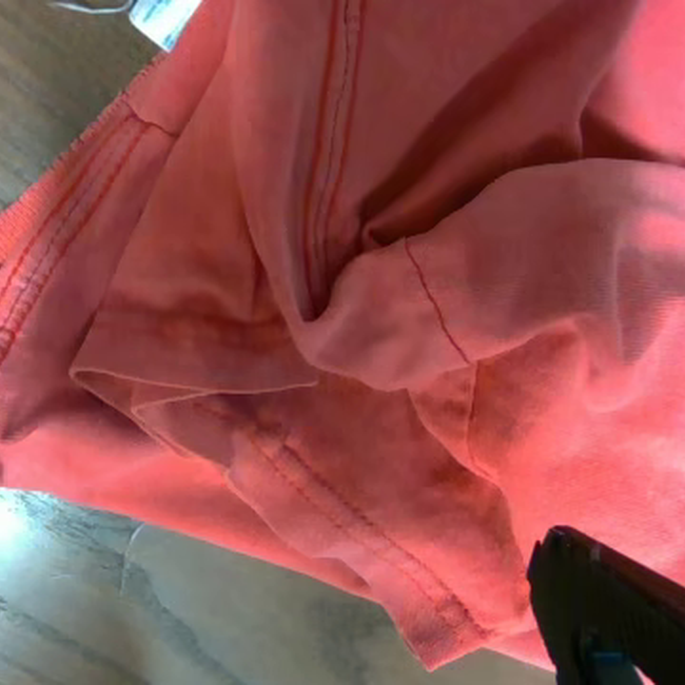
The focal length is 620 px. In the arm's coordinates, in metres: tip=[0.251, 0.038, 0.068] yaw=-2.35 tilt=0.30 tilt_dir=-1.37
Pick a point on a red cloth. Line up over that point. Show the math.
Red cloth: at (406, 305)
Where the gripper would land: (210, 424)
Error right in the image: about 0.046 m
Error up in the image: about 0.032 m
Image right, in the arm's axes = (cos(yaw), sin(yaw)) = (cos(-2.35), sin(-2.35)) = (-0.703, -0.711)
Image up, in the arm's axes = (-sin(yaw), cos(yaw)) = (0.711, -0.703)
Move = error right * image right + error up * image up = 0.046 * (-0.703, -0.711) + 0.032 * (0.711, -0.703) = (-0.010, -0.055) m
Target = tip + move = (0.251, 0.038) + (-0.010, -0.055) = (0.241, -0.017) m
Length of the move = sqrt((-0.010)^2 + (-0.055)^2) = 0.056 m
Lined up before moving (within 0.02 m)? 0.056 >= 0.02, so no
